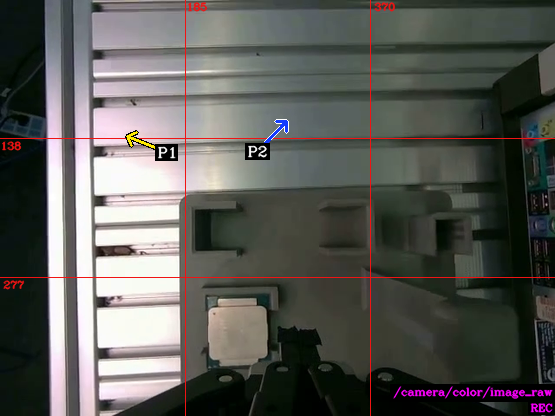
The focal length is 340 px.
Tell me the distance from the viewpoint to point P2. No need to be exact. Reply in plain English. Measured from the camera, point P2 is 28 cm away.
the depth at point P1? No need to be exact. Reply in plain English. Relative to the camera, point P1 sits at a depth of 27 cm.
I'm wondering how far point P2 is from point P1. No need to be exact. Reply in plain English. The estimated distance from point P2 to point P1 is 13 cm.
